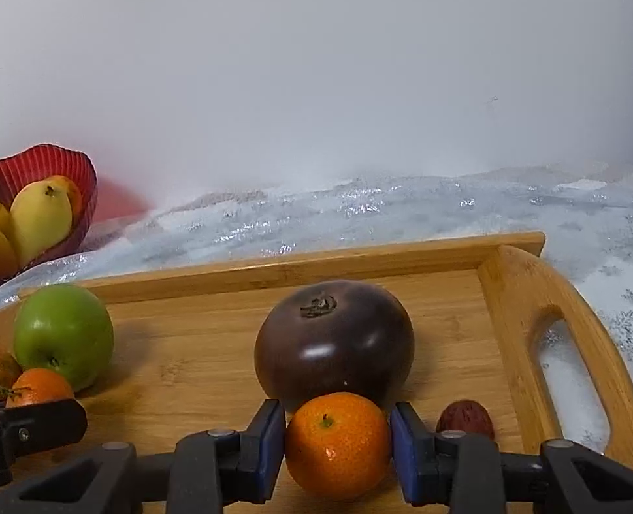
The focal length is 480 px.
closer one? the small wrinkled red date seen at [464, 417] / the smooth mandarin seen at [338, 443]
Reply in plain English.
Looks like the smooth mandarin.
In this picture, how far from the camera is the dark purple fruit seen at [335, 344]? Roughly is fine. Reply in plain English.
That's 18 cm.
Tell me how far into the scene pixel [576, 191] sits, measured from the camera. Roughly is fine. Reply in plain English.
Approximately 41 cm.
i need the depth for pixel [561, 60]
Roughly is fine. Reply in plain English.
Roughly 50 cm from the viewpoint.
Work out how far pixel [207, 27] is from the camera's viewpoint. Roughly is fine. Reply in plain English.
Approximately 53 cm.
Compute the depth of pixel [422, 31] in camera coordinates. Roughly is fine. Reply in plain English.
51 cm or so.
